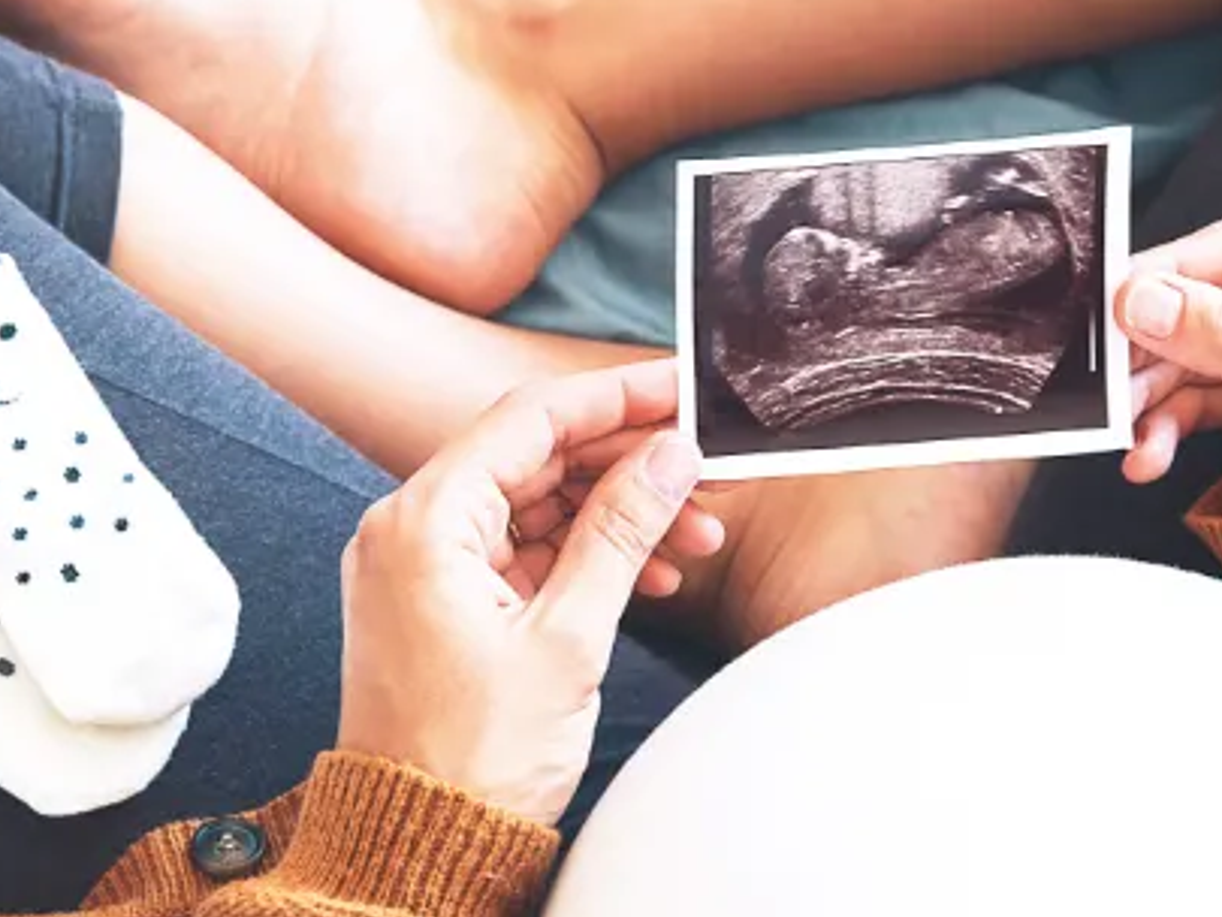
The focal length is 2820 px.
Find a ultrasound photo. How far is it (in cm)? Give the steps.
Position in the image: (903, 306)
Endpoints: (680, 333), (1117, 279)
Apparent size = sqrt((1117 - 680)**2 + (333 - 279)**2) = 440 px
Physical size ~ 9.5 cm
Depth = focal length * physical size / apparent size = 2820 * 9.5 / 440 = 60.9 cm
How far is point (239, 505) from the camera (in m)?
0.63
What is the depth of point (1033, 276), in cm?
60.6
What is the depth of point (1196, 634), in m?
0.52
